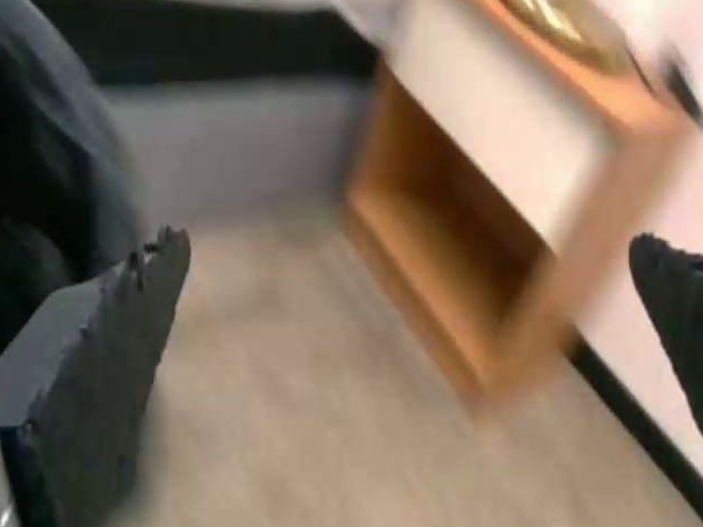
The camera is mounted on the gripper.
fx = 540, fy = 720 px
Q: Give me the range from the camera to the surface at [312, 219]. (Unit: inches)
A: The camera sees the surface at [312, 219] at a depth of 42.2 inches.
Q: Please determine how far apart the surface at [424, 469] and the surface at [662, 155] are. (Unit: inches)
A: Straight-line distance, the surface at [424, 469] to the surface at [662, 155]: 20.5 inches.
Q: Relative to the camera, is the surface at [691, 520] nearer than the surface at [424, 469]? Reply YES or NO.
A: NO
Q: Which one is closer to the lens, the surface at [342, 197] or the surface at [662, 155], in this image?
A: Measured from the camera, the closer of the surface at [342, 197] and the surface at [662, 155] is the surface at [662, 155].
Q: distance camera the surface at [565, 329]
(Unit: inches)
A: Along the camera's viewing axis, the surface at [565, 329] is 38.8 inches out.
Q: Roughly how far is the surface at [342, 197] from the surface at [565, 329] in the actual scene, in inches?
A: The distance from the surface at [342, 197] to the surface at [565, 329] is 19.2 inches.
Q: Work out how far the surface at [358, 51] is from the camera's viewpoint. (Unit: inches)
A: From the lens, the surface at [358, 51] is about 41.1 inches away.
